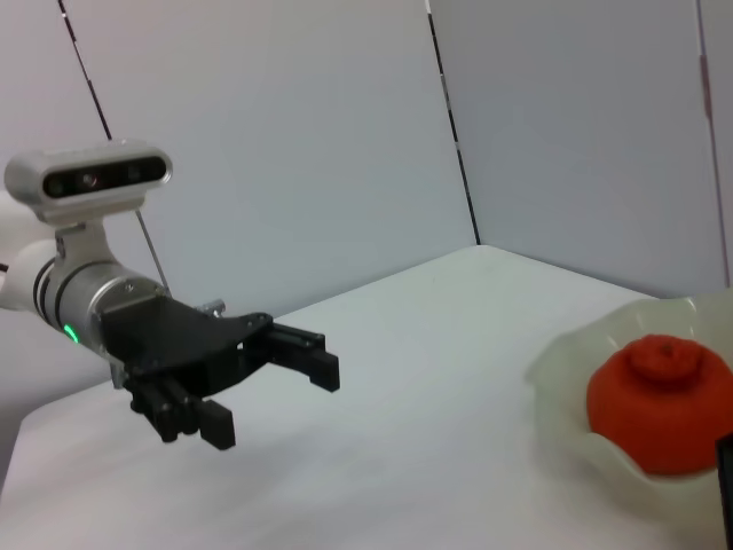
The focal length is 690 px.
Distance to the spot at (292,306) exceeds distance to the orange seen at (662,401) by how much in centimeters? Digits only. 48.4
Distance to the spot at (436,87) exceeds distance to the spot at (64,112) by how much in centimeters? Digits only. 12.8
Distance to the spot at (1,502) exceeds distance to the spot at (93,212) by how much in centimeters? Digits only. 16.3
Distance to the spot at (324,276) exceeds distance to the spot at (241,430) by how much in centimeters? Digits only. 28.5
